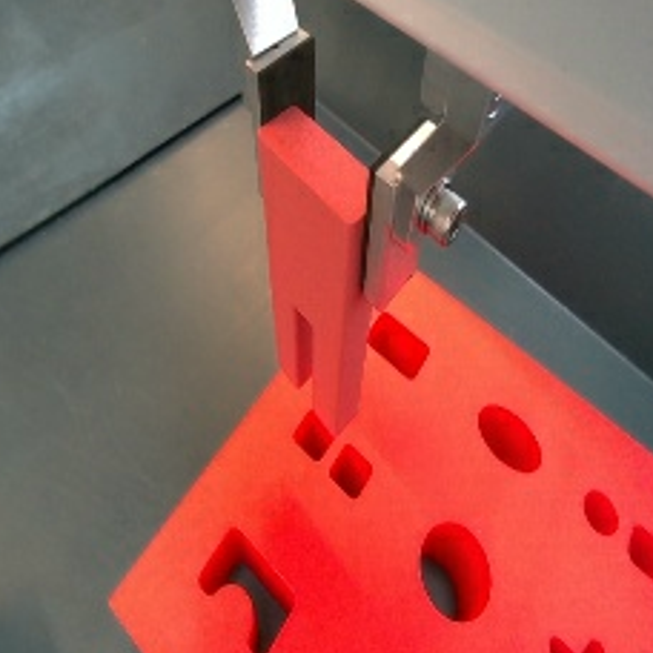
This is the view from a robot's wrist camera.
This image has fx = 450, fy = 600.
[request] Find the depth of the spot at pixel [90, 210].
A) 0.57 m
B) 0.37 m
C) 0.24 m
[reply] B
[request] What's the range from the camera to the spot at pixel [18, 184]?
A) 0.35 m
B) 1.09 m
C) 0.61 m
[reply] A
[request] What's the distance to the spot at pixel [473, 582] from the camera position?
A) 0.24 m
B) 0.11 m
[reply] A
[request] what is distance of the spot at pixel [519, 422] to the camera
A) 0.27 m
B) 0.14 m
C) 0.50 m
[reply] A
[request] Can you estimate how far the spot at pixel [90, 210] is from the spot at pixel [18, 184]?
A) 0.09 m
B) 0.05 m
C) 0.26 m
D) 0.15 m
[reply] B
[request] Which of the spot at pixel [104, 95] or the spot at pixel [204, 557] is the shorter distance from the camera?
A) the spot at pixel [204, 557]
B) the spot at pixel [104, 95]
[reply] A
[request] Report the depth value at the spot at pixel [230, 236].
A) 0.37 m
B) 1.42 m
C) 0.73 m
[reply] A
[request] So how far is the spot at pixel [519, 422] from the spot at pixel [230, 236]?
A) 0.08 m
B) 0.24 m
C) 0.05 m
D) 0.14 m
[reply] B
